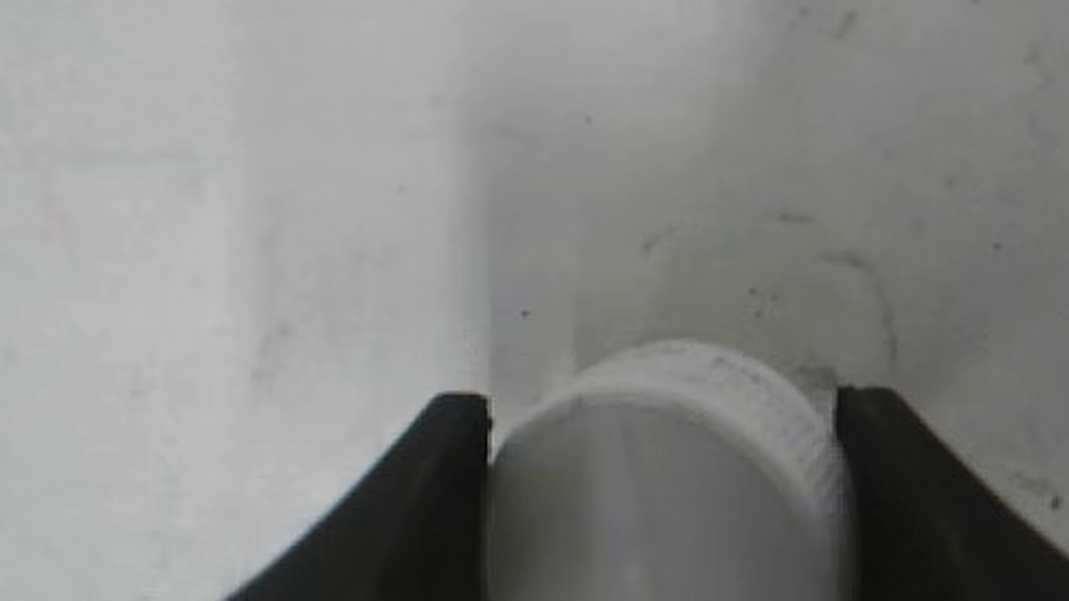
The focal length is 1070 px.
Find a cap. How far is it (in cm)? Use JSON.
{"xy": [668, 580], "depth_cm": 10.2}
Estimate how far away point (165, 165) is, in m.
0.137
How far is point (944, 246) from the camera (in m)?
0.124
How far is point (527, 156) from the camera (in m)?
0.130
